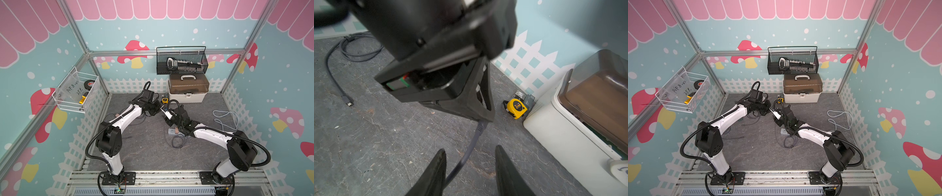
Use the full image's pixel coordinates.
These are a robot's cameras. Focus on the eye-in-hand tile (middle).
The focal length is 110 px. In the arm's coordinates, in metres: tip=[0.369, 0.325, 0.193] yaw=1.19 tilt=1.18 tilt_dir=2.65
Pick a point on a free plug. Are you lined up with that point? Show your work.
Free plug: at (348, 101)
Going straight down, the gripper lands at: (446, 178)
Gap right in the image ≈ -0.243 m
Gap up in the image ≈ 0.127 m
Image right, in the arm's axes = (cos(yaw), sin(yaw)) = (cos(1.19), sin(1.19)) = (0.372, 0.928)
Image up, in the arm's axes = (-sin(yaw), cos(yaw)) = (-0.928, 0.372)
Move = gap right * image right + gap up * image up = -0.243 * (0.372, 0.928) + 0.127 * (-0.928, 0.372) = (-0.208, -0.178) m
New position = tip + move = (0.369, 0.325) + (-0.208, -0.178) = (0.161, 0.147) m
Distance to move = sqrt((-0.208)^2 + (-0.178)^2) = 0.274 m
Lined up (within 0.02 m)? 0.274 >= 0.02, so no
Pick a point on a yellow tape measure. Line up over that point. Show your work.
Yellow tape measure: at (516, 108)
Going straight down, the gripper lands at: (446, 178)
Gap right in the image ≈ 0.193 m
Gap up in the image ≈ 0.173 m
Image right, in the arm's axes = (cos(yaw), sin(yaw)) = (cos(1.19), sin(1.19)) = (0.372, 0.928)
Image up, in the arm's axes = (-sin(yaw), cos(yaw)) = (-0.928, 0.372)
Move = gap right * image right + gap up * image up = 0.193 * (0.372, 0.928) + 0.173 * (-0.928, 0.372) = (-0.089, 0.243) m
New position = tip + move = (0.369, 0.325) + (-0.089, 0.243) = (0.280, 0.568) m
Distance to move = sqrt((-0.089)^2 + 0.243^2) = 0.259 m
Lined up already (within 0.02 m)? 0.259 >= 0.02, so no
